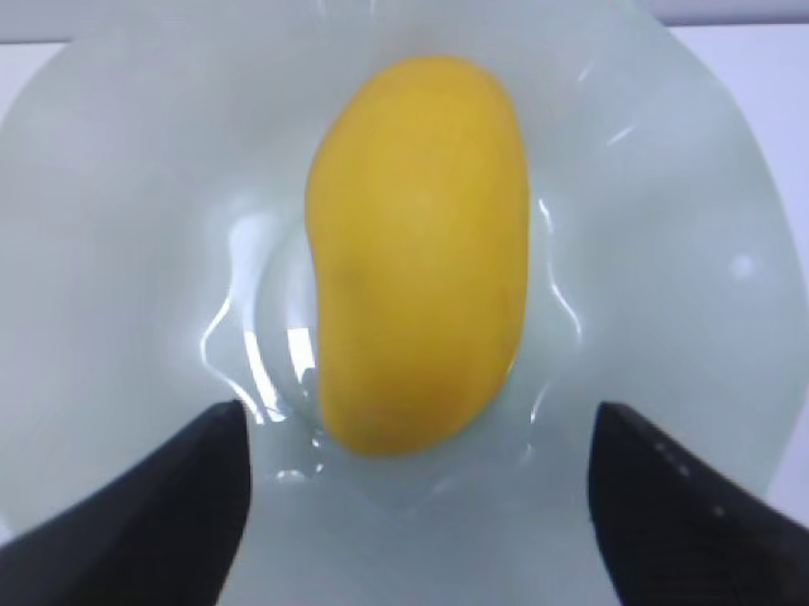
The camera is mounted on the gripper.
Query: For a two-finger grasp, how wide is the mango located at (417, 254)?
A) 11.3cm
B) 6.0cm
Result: B) 6.0cm
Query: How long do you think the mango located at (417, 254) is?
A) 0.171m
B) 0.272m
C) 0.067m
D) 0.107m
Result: D) 0.107m
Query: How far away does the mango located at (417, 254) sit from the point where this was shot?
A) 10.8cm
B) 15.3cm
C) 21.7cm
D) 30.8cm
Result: B) 15.3cm
